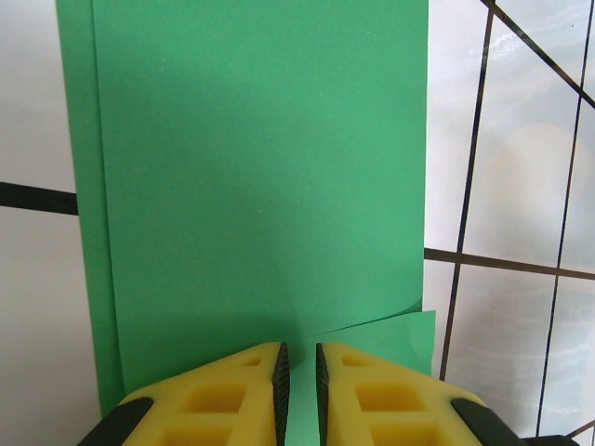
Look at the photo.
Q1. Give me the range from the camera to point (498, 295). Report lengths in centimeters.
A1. around 16.2 centimeters

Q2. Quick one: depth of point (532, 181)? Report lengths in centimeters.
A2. around 17.4 centimeters

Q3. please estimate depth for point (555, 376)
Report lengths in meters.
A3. around 0.207 meters

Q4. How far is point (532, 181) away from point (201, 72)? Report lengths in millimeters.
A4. around 164 millimeters

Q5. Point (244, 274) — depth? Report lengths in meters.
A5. around 0.088 meters

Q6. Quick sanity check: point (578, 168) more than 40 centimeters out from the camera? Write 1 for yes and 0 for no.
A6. 0

